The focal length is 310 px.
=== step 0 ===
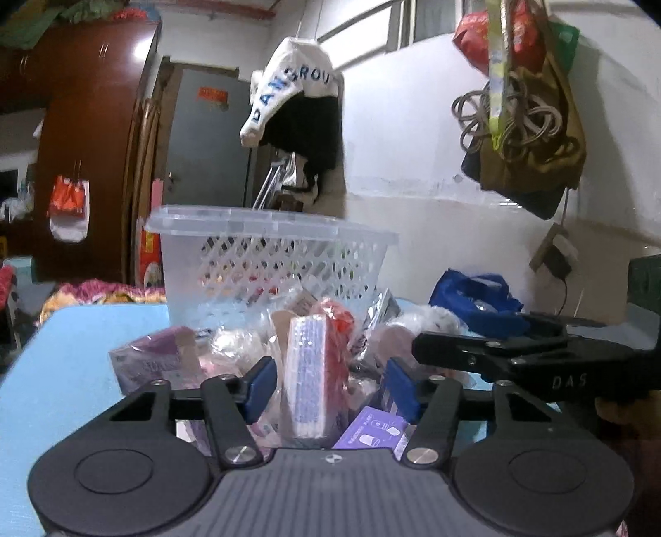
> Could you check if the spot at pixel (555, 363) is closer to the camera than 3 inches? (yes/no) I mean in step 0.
no
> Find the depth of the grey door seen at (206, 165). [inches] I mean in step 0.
94 inches
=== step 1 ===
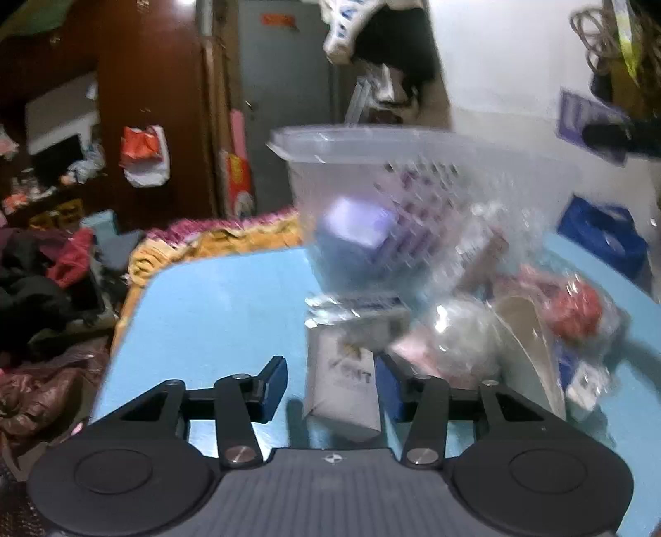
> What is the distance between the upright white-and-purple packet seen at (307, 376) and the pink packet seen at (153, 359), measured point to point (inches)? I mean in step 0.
4 inches
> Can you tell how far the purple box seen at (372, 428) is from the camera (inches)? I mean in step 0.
6 inches
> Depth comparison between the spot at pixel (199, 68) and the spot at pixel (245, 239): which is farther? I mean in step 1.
the spot at pixel (199, 68)
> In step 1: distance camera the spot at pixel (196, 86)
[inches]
65 inches
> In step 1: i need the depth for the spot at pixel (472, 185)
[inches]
8 inches
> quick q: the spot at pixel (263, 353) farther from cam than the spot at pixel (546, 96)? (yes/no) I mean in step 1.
no
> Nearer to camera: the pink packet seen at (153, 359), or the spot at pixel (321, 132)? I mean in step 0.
the pink packet seen at (153, 359)
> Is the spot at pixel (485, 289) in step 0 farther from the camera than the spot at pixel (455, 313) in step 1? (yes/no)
yes
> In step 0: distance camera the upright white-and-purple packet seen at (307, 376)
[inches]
6 inches
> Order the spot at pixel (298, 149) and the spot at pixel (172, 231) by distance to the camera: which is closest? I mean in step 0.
the spot at pixel (172, 231)
